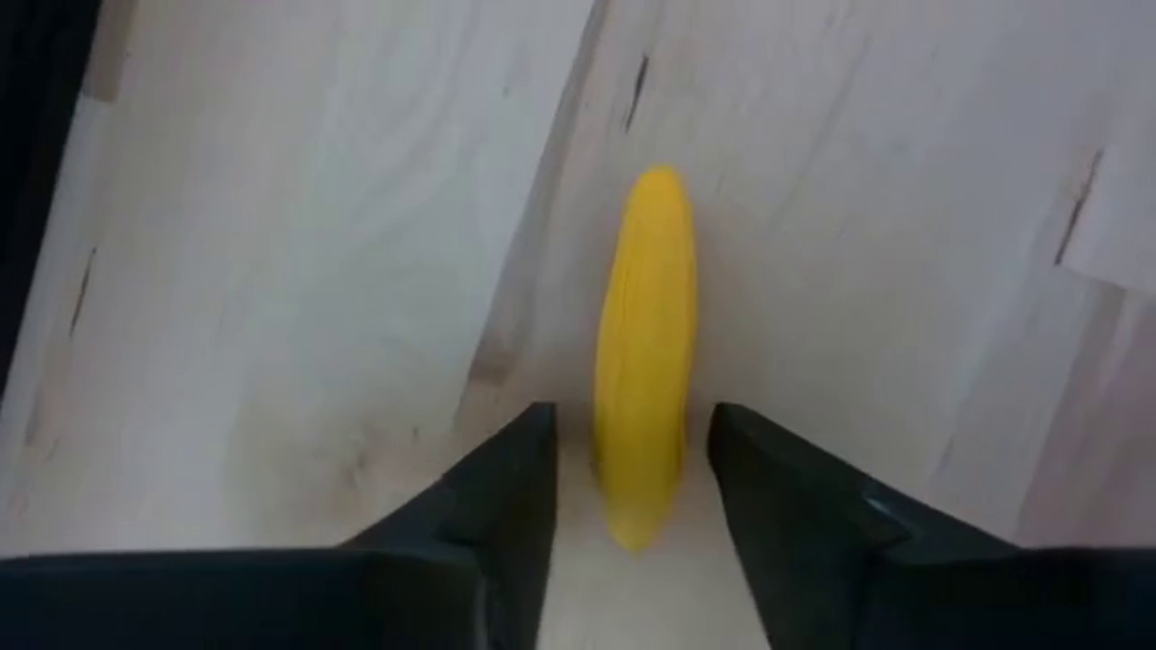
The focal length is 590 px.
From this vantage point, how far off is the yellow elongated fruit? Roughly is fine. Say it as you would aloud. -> ten centimetres
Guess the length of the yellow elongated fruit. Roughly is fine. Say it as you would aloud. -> six centimetres
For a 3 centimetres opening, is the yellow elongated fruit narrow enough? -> yes
